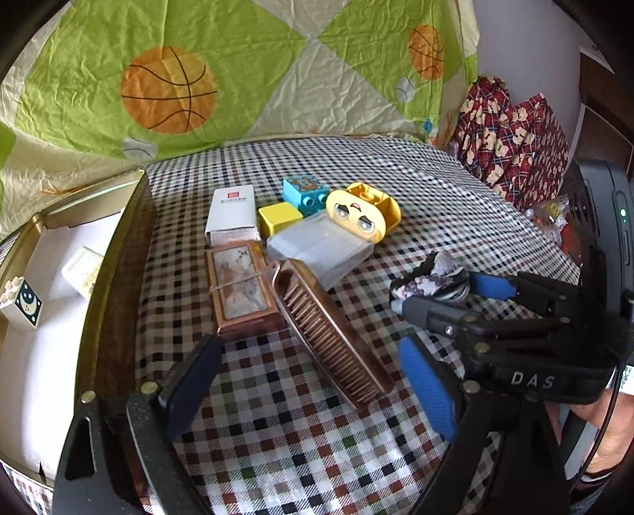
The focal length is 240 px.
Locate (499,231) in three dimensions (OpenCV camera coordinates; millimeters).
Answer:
(276, -57, 270)

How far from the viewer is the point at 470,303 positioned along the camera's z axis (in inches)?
6.79

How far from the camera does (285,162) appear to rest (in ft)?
1.106

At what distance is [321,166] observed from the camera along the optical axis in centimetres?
33.8

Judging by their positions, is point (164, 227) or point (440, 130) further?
point (440, 130)

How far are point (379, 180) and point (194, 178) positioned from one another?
0.261m

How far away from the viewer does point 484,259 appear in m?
0.219

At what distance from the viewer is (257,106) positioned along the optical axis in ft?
1.093

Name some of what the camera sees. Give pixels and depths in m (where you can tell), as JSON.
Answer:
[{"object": "white moon block", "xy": [22, 303]}, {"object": "white carton", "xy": [232, 214], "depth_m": 0.190}, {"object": "framed brown box", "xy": [242, 289], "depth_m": 0.148}, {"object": "gold tin", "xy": [115, 277], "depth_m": 0.115}, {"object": "white charger", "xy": [83, 269]}, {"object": "brown comb", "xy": [333, 332], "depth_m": 0.120}]

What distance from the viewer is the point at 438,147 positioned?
551 millimetres

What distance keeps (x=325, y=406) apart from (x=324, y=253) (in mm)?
99

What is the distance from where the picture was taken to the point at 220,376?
0.122m

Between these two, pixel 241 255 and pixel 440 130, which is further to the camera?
pixel 440 130

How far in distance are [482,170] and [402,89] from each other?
386mm

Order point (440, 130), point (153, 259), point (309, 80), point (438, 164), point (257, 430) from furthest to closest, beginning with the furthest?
point (440, 130) > point (438, 164) > point (309, 80) > point (153, 259) > point (257, 430)

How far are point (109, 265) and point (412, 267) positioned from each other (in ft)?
0.751

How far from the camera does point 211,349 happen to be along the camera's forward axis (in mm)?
92

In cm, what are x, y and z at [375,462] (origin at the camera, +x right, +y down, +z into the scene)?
(3.4, 10.0, 9.3)
